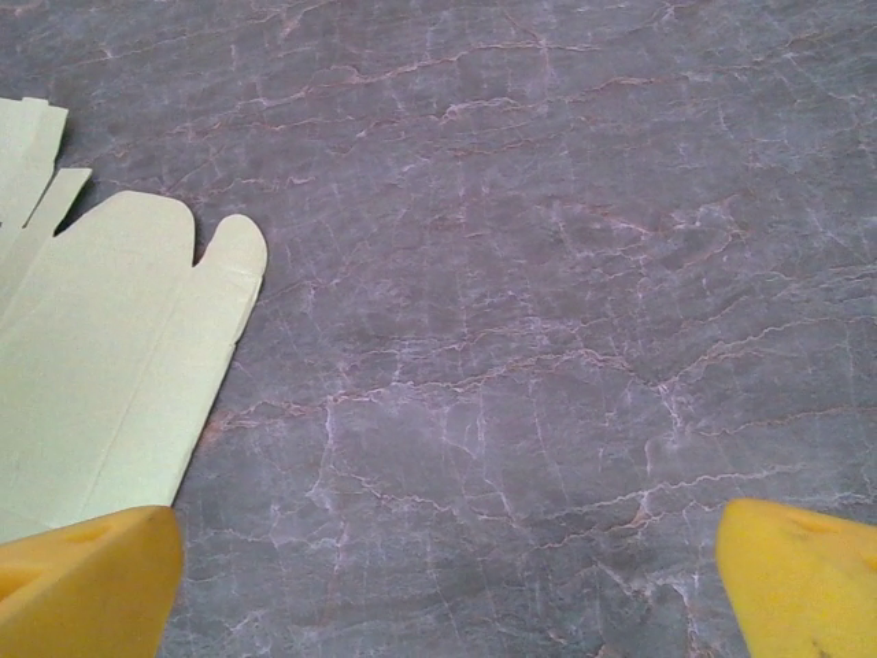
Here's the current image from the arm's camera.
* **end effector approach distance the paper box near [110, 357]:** 17.7 centimetres
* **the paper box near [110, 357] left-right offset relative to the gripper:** 17.7 centimetres left
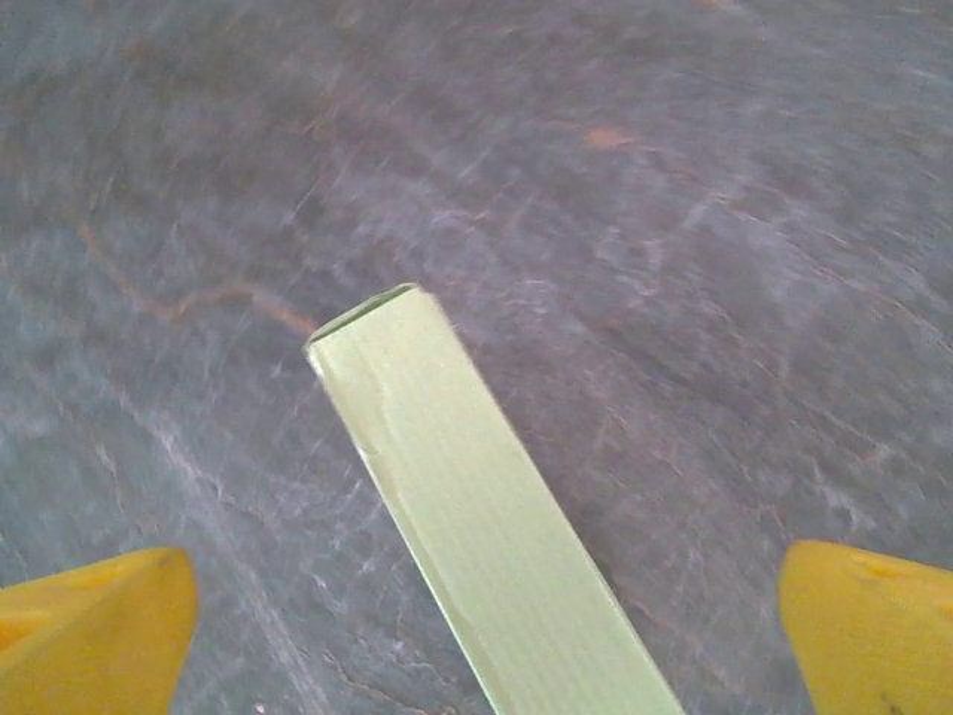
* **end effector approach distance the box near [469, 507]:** 5.9 centimetres
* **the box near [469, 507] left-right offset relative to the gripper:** 0.4 centimetres left
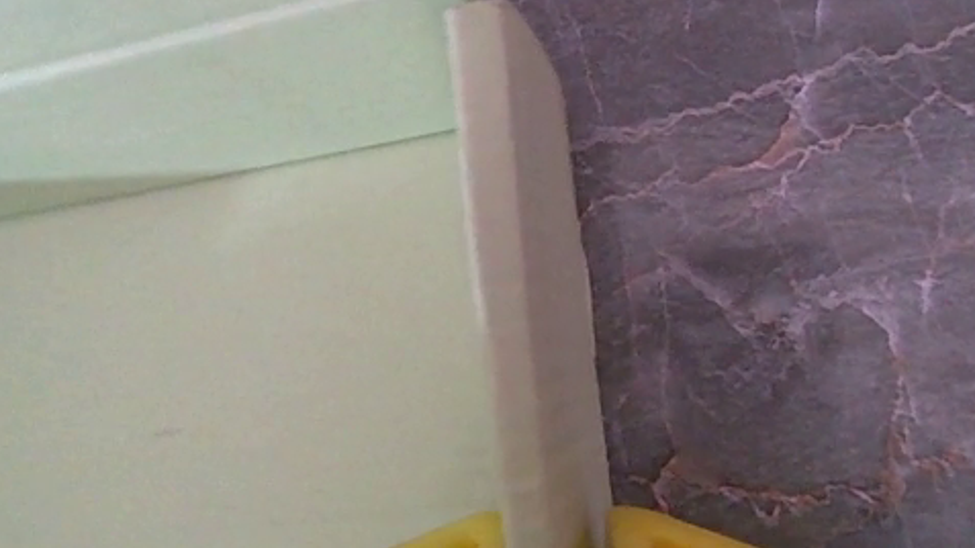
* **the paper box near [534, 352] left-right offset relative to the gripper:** 0.3 centimetres left
